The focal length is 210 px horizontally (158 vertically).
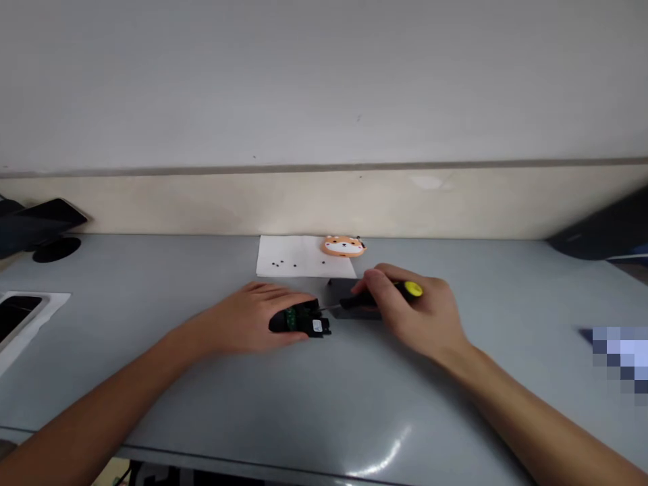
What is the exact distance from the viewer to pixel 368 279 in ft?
0.73

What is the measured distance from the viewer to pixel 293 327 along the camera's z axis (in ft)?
0.97

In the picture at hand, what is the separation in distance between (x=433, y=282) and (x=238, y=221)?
1.006 ft

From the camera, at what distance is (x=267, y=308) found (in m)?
0.24

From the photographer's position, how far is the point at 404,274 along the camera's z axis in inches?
9.29

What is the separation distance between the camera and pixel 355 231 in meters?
0.45

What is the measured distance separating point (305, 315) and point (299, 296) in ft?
0.16

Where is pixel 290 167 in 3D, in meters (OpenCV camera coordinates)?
(-0.049, -0.148, 0.311)

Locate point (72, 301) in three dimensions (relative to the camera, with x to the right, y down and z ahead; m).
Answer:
(-0.406, 0.134, 0.239)

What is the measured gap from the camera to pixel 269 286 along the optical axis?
0.29m

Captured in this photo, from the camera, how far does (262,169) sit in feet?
1.00

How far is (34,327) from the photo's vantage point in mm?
197

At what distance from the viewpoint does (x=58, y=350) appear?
196 millimetres

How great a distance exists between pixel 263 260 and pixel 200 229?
15.9 cm

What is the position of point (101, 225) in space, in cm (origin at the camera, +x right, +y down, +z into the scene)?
(-45.4, -4.8, 31.7)
